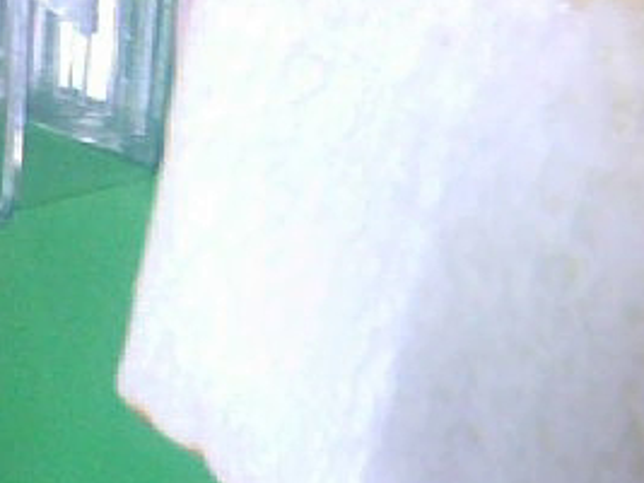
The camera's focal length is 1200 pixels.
Question: Measure the straight-line distance from the spot at pixel <121, 44> to the spot at pixel <179, 452>. [centimeters] Roughly is fine.
Answer: 10 cm

Question: depth from camera for the spot at pixel <3, 390>
[centimeters] Roughly is fine.
Answer: 37 cm

Question: Is the spot at pixel <88, 172> more distant from the camera than 72 cm?
Answer: no

